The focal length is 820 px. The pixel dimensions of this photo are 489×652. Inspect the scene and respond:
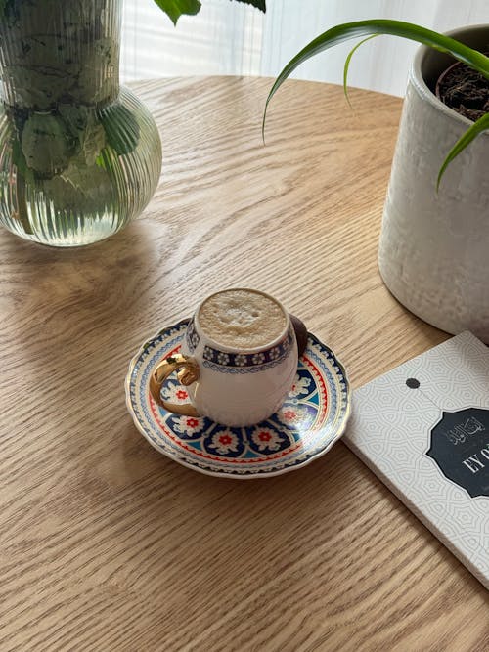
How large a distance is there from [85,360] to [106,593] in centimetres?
22

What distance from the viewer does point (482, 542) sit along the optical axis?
0.56m

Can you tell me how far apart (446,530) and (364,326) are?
8.7 inches

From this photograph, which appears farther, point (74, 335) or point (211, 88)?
point (211, 88)

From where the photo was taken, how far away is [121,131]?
74 cm

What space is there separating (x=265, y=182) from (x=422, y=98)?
0.88 feet

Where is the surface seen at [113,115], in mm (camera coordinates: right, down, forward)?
(-117, -188, 729)

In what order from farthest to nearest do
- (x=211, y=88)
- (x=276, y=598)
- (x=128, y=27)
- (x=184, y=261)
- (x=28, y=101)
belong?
(x=128, y=27), (x=211, y=88), (x=184, y=261), (x=28, y=101), (x=276, y=598)

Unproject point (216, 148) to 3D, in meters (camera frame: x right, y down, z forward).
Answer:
(-0.03, -0.20, 0.93)

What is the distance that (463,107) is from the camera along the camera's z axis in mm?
672

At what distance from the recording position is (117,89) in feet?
2.40

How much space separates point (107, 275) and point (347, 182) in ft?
0.97

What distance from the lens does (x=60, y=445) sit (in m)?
0.62

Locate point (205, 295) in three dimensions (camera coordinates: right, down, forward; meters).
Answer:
(-0.04, -0.03, 0.75)

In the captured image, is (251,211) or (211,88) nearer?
(251,211)

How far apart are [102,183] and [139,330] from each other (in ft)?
0.45

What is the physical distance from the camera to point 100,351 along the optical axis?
0.69 m

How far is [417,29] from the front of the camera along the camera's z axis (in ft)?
2.00

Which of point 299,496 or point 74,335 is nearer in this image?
point 299,496

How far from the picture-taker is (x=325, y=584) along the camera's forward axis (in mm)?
540

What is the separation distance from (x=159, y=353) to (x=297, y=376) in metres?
0.11

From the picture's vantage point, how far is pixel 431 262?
71 centimetres

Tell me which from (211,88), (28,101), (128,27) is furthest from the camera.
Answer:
(128,27)
